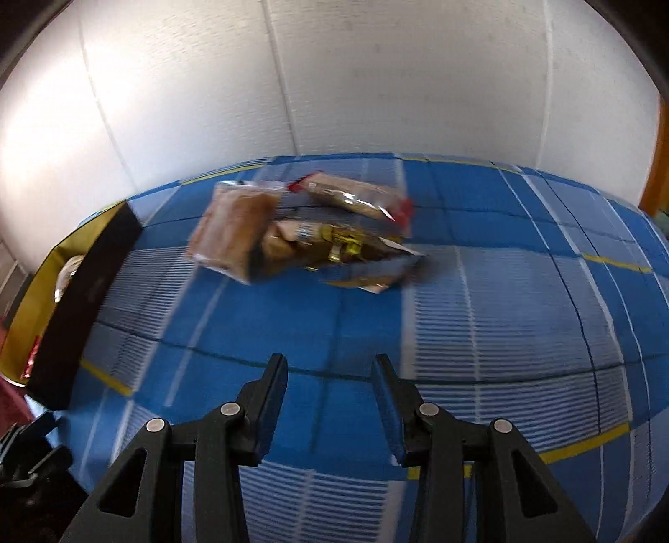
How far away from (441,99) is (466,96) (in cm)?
3.8

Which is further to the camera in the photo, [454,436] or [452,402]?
[452,402]

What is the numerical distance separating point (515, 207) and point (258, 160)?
332mm

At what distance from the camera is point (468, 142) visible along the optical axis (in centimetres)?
29.0

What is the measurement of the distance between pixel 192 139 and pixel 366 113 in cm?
29.4

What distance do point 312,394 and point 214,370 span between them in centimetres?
6.3

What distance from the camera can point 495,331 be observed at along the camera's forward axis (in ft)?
0.424

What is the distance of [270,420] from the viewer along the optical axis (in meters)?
0.081

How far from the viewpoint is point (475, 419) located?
10.2 cm

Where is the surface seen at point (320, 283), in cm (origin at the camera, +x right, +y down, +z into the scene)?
(-0.6, -0.5, 17.2)

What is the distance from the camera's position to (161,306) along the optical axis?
0.599 ft

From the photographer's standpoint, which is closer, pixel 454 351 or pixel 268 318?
pixel 454 351

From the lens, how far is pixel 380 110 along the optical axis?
0.286m

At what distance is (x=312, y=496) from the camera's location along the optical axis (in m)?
0.091

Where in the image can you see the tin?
[84,293]

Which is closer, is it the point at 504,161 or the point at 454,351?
the point at 454,351

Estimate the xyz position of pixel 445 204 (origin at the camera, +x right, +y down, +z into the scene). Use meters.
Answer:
(0.108, -0.081, 0.212)

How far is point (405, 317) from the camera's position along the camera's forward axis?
0.481ft
